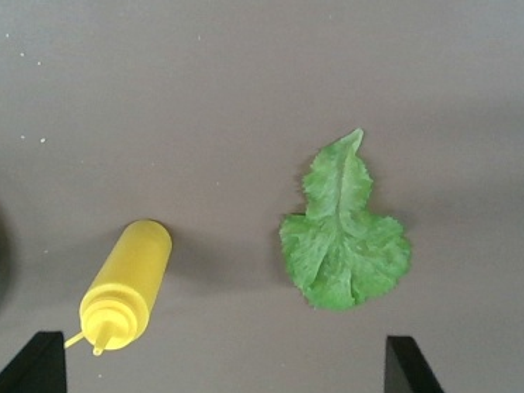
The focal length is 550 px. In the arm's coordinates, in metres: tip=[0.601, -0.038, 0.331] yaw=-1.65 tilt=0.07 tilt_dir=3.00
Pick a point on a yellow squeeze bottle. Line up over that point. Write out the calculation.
Yellow squeeze bottle: at (117, 302)
Going straight down, the gripper lands at: (252, 147)
Error right in the picture ≈ -0.088 m
Error up in the picture ≈ -0.076 m
Picture right, in the arm's axes = (cos(yaw), sin(yaw)) = (cos(-1.65), sin(-1.65)) = (-0.079, -0.997)
Picture up, in the arm's axes = (-sin(yaw), cos(yaw)) = (0.997, -0.079)
Move = error right × picture right + error up × picture up = -0.088 × (-0.079, -0.997) + (-0.076) × (0.997, -0.079) = (-0.069, 0.094) m
Goal = tip + move = (0.601, -0.038) + (-0.069, 0.094) = (0.532, 0.056) m
Distance to move = √((-0.069)² + 0.094²) = 0.117 m
Lined up to begin with (within 0.02 m)? 0.117 ≥ 0.02, so no
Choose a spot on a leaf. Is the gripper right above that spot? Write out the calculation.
Leaf: at (345, 252)
Going straight down, the gripper lands at: (252, 147)
Error right in the picture ≈ 0.083 m
Error up in the picture ≈ -0.099 m
Picture right, in the arm's axes = (cos(yaw), sin(yaw)) = (cos(-1.65), sin(-1.65)) = (-0.079, -0.997)
Picture up, in the arm's axes = (-sin(yaw), cos(yaw)) = (0.997, -0.079)
Move = error right × picture right + error up × picture up = 0.083 × (-0.079, -0.997) + (-0.099) × (0.997, -0.079) = (-0.105, -0.075) m
Goal = tip + move = (0.601, -0.038) + (-0.105, -0.075) = (0.496, -0.113) m
Distance to move = √((-0.105)² + (-0.075)²) = 0.129 m
Lined up (within 0.02 m)? 0.129 ≥ 0.02, so no
